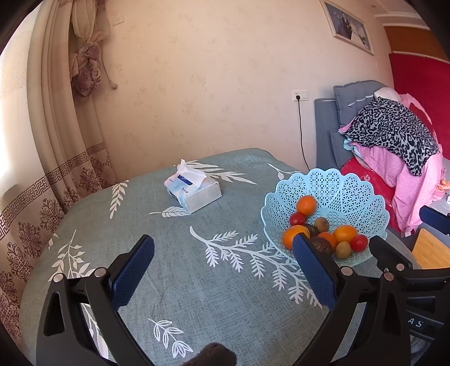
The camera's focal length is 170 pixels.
**Suppose the picture is spun 180°: on which side of the tissue pack does the brown kiwi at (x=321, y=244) land, right or left?**
Left

**Suppose a depth sensor read the tissue pack as exactly as far away as the red fruit at (x=360, y=241), and the reading for the red fruit at (x=360, y=241) was accurate. Was the reading for the tissue pack too high or too low?**
Too low

**Seen from in front of a backlit sign showing this photo, does the tissue pack appear to the left or right of the brown kiwi?**
Left

